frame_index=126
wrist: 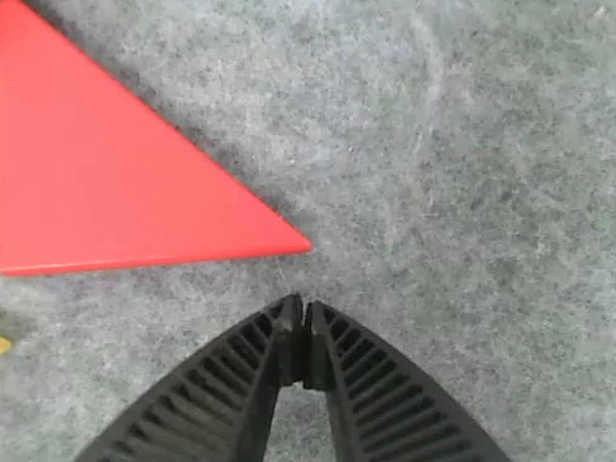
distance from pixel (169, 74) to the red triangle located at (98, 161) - 3.0 centimetres
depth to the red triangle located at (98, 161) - 12.8 centimetres
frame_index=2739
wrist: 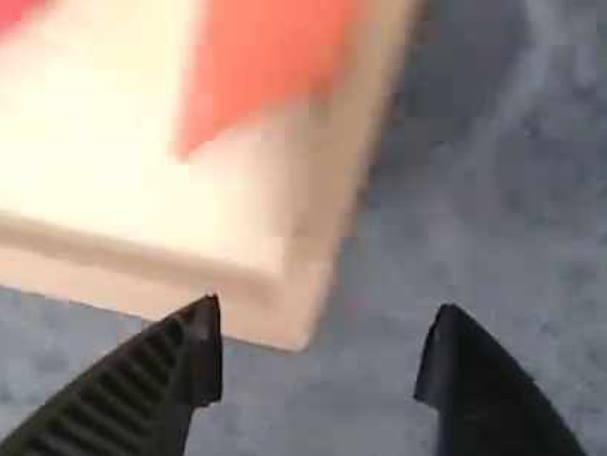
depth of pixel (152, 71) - 12.5 centimetres
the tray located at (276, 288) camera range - 14.4 centimetres
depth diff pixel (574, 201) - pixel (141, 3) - 2.1 centimetres
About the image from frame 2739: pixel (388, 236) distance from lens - 14.4 centimetres
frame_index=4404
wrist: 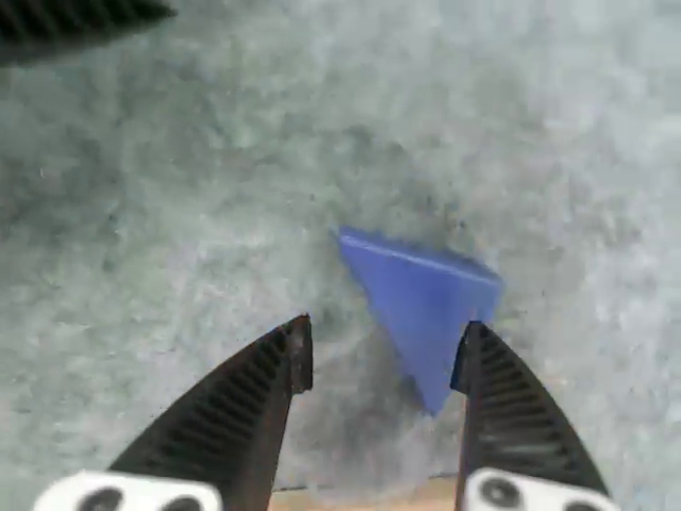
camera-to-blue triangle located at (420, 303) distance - 13.0 centimetres
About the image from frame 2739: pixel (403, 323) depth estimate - 15.4 centimetres
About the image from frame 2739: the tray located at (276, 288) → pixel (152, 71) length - 5.1 centimetres
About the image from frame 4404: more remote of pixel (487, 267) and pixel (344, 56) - Pixel (487, 267)
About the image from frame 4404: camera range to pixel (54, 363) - 13.1 centimetres
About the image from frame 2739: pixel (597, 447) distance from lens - 17.1 centimetres
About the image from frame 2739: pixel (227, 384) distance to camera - 16.1 centimetres
